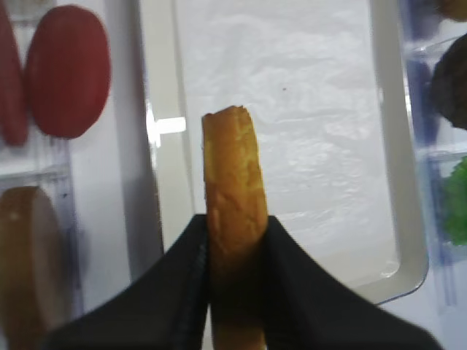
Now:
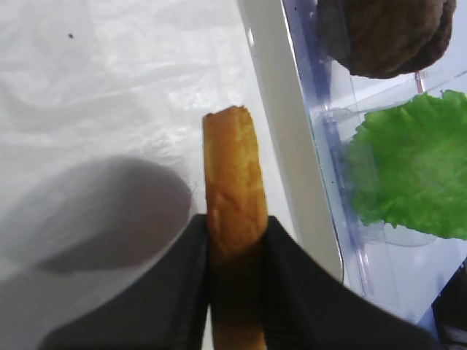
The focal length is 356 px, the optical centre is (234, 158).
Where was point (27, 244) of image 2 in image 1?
hidden
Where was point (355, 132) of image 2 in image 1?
[453, 170]
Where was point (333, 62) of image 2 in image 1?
[442, 118]
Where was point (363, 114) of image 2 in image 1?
[461, 157]
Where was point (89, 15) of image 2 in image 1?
[293, 79]
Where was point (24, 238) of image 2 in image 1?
hidden
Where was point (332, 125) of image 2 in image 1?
[435, 163]
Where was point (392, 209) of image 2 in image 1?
out of view
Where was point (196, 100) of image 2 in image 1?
[340, 130]
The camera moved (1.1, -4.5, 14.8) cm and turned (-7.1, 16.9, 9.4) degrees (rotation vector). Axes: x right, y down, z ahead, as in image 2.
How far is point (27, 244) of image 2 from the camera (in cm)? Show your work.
Same point in image 1: hidden, so can't triangulate
Depth ≈ 15.3 cm
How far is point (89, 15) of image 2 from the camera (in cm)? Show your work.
Same point in image 1: (293, 79)
Lens distortion: small
Without the rotation = (293, 79) rotated by (7.1, -16.9, -9.4) degrees = (170, 31)
Shift in x = 170 − 89 = 81 px
Pixels from centre = 170 − 234 = -64 px
Depth = (focal length × move right − pixels from centre × move ahead) / shift = (356 × 1.1 − (-64) × 14.8) / 81 = (391.6 − (-947.2)) / 81 = 1338.8 / 81 = 16.5 cm
